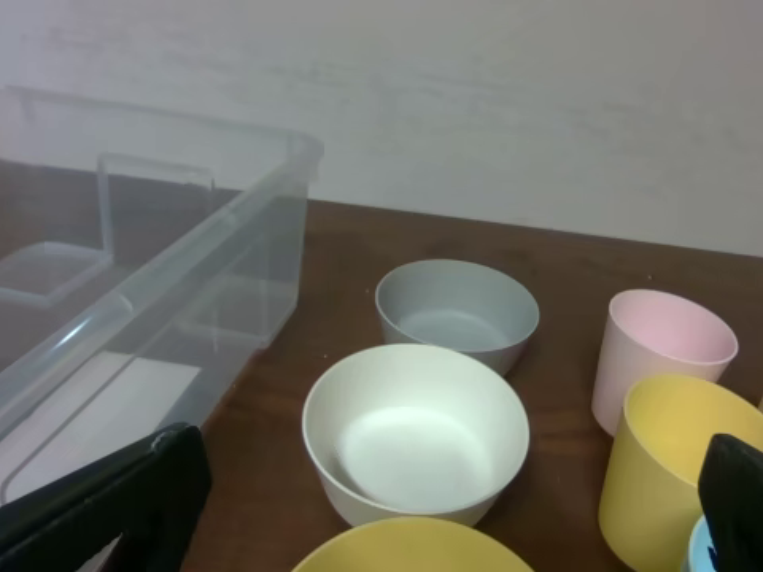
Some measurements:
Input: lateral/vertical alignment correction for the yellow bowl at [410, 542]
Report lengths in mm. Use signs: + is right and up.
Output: -16, -118
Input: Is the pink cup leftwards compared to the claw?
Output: No.
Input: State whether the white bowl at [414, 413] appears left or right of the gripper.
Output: left
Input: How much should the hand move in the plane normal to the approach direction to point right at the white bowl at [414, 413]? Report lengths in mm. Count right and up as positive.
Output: -21, -134
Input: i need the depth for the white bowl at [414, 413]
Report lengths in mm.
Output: 318
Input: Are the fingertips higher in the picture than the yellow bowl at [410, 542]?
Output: Yes.
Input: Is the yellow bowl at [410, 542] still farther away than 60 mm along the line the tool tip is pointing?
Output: Yes.
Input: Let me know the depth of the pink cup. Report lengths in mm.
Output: 349
